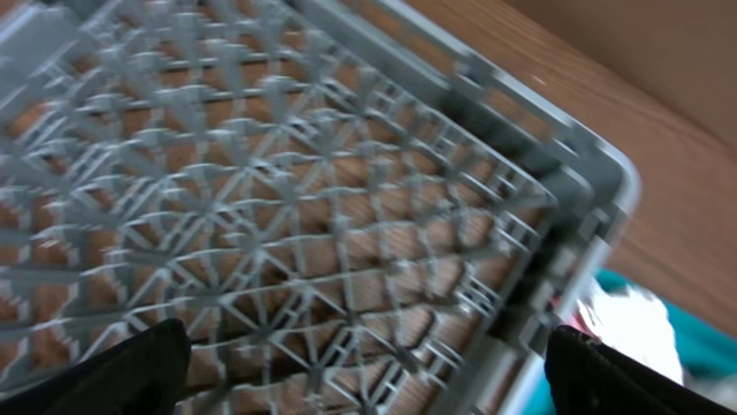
Forward distance along the approach axis, fingertips to the square grey lattice dish rack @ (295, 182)? -> 10.0 inches.
In the left-right direction, how far is the square grey lattice dish rack from the fingers? -> 2.7 inches left.
